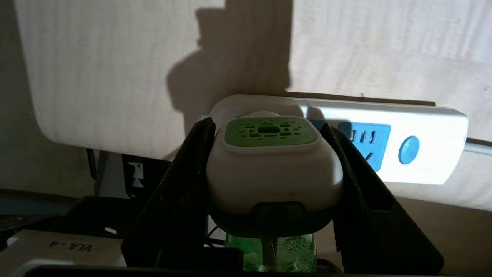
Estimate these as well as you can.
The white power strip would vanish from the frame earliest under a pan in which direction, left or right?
left
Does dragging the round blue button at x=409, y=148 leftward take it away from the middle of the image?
no
